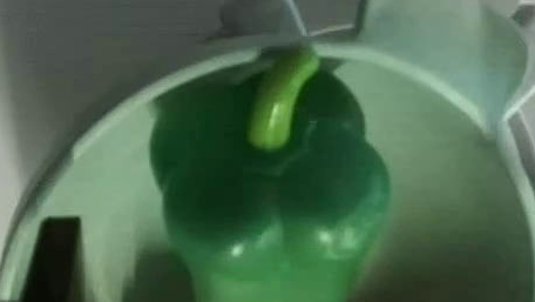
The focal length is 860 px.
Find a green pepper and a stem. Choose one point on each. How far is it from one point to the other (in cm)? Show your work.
Green pepper: pixel (269, 172), depth ~ 16.4 cm
Stem: pixel (295, 66), depth ~ 16.2 cm
Difference in the image plane ~ 2.0 cm
Depth difference = 16.4 - 16.2 = 0.2 cm
Total distance = sqrt(difference in the image plane**2 + depth difference**2) = sqrt(2.0**2 + 0.2**2) = 2.0 cm
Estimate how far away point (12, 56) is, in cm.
23.9
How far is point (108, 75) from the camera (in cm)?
24.2
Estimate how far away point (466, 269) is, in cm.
18.7
